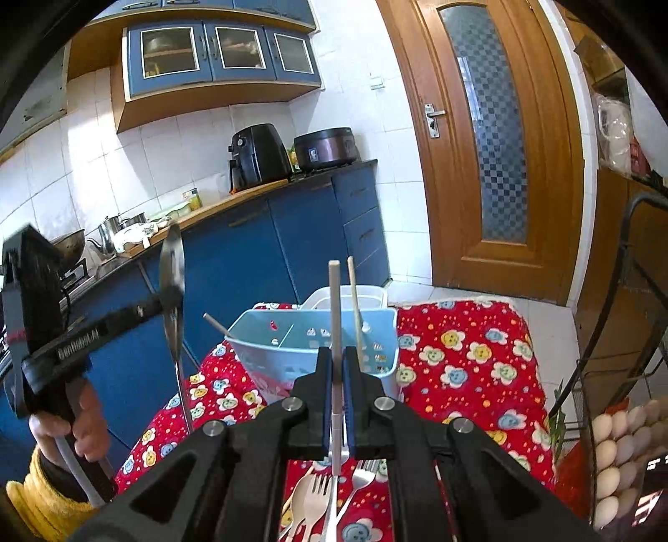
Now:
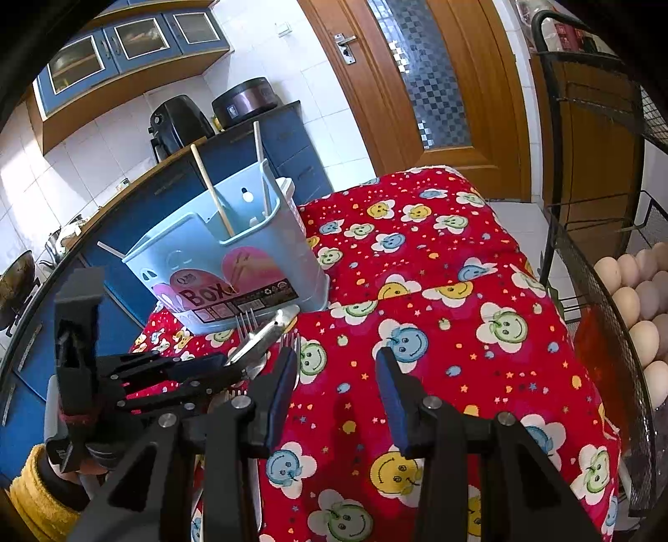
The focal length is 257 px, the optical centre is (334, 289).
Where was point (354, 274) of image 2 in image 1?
[424, 400]
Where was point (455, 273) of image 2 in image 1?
[497, 420]
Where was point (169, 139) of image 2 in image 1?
[247, 163]
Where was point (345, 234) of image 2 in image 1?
[419, 355]
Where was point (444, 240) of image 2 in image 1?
[496, 389]
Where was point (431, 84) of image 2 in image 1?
[503, 176]
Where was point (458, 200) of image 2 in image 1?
[514, 350]
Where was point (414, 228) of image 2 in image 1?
[476, 369]
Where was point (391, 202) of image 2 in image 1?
[462, 335]
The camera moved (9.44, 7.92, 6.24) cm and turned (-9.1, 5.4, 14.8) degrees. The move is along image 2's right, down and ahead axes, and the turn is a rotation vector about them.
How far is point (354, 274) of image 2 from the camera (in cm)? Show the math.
In image 1: (424, 400)
Lens distortion: too large to triangulate
Estimated depth ≈ 26.1 cm
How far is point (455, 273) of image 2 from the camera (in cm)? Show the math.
In image 1: (497, 420)
Lens distortion: too large to triangulate
Estimated depth ≈ 21.1 cm
